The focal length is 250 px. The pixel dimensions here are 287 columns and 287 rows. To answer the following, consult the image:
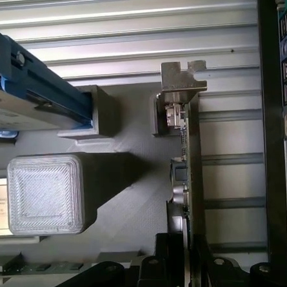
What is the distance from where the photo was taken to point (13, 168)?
0.092m

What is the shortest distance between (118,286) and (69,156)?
0.050m

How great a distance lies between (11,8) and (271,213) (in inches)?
12.16

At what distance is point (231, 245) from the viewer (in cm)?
22.2

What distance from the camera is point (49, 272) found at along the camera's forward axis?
21.1 cm

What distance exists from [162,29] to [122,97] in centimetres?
7.5

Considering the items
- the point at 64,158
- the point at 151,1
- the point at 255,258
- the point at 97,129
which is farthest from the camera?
the point at 151,1

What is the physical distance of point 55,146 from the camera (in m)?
0.239

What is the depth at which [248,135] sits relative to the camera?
0.223 meters

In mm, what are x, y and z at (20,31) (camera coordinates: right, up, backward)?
(-120, 109, -255)

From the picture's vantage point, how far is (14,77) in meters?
0.107

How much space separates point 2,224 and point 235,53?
0.256 meters

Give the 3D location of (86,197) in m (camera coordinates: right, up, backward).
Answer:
(-0.021, -0.019, -0.093)

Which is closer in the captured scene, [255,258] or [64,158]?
[64,158]

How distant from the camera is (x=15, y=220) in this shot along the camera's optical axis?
0.091 m

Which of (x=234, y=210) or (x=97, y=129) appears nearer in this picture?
(x=97, y=129)

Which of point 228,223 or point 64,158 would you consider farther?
point 228,223

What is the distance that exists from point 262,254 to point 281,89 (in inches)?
5.69

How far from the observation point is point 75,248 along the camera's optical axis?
23.1 cm

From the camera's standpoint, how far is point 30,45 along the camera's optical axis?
253mm

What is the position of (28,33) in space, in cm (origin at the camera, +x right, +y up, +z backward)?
(-11.2, 10.7, -25.4)

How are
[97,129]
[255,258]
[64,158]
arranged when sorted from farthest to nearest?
[255,258]
[97,129]
[64,158]

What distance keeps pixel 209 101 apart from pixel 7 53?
0.171m
